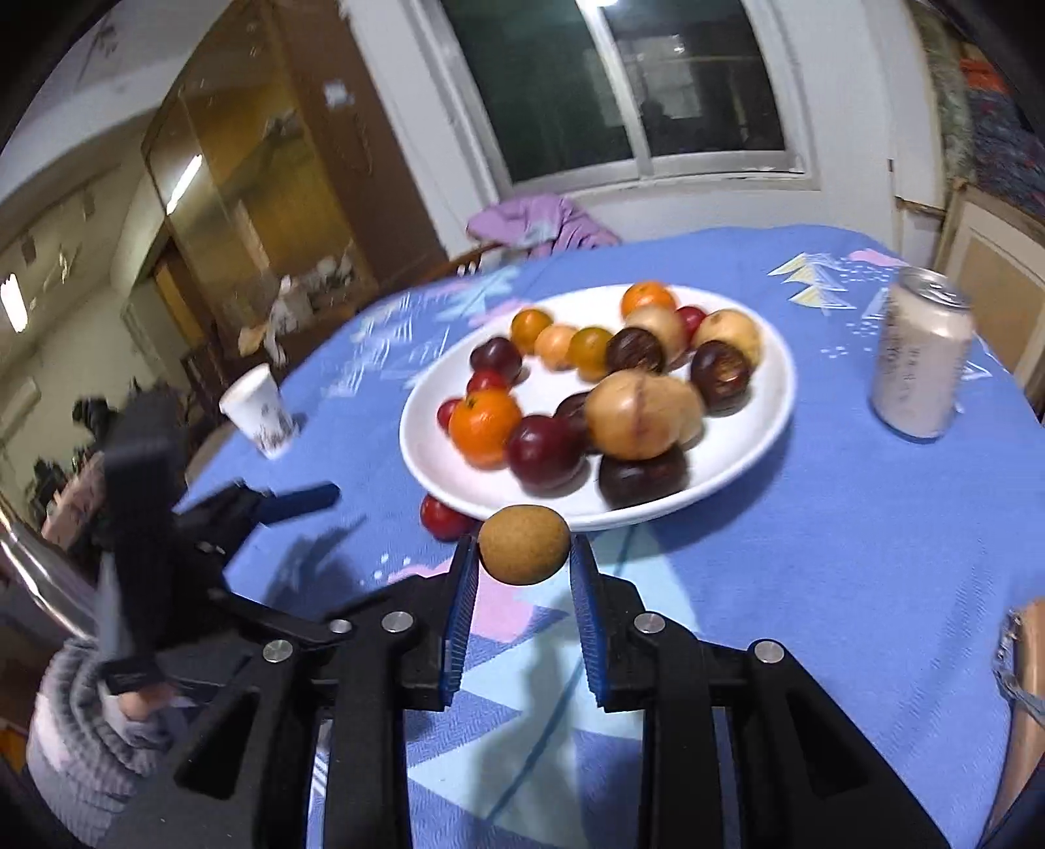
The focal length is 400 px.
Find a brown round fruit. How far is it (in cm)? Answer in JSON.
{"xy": [524, 543], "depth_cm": 12.0}
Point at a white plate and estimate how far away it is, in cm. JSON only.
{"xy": [735, 440], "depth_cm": 19.6}
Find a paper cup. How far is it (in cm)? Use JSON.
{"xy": [252, 402], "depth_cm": 34.6}
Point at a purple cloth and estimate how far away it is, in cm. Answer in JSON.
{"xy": [546, 225], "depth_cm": 98.2}
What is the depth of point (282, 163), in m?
0.943
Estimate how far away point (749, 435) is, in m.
0.185
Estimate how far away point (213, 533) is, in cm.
16.0
